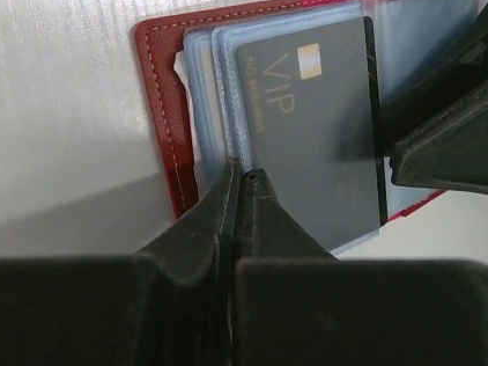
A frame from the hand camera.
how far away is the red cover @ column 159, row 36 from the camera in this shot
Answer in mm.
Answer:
139 mm
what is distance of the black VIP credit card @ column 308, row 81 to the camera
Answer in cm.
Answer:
15.5 cm
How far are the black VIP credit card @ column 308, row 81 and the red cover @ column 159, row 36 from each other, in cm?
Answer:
5.1 cm
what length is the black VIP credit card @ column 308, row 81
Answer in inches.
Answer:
3.3 in
